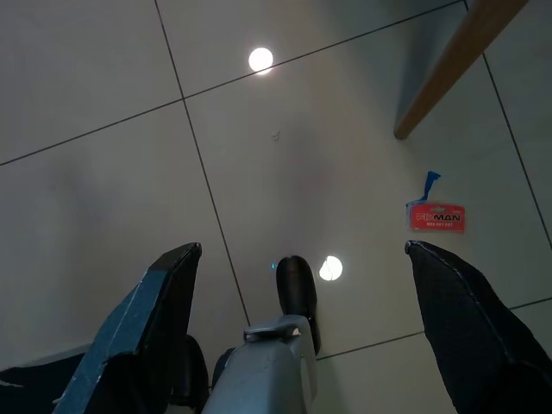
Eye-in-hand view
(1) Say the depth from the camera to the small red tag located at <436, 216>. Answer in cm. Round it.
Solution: That's 66 cm.
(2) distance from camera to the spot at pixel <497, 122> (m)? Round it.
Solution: That's 0.66 m.
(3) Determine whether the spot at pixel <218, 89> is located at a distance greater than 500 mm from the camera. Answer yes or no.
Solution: yes
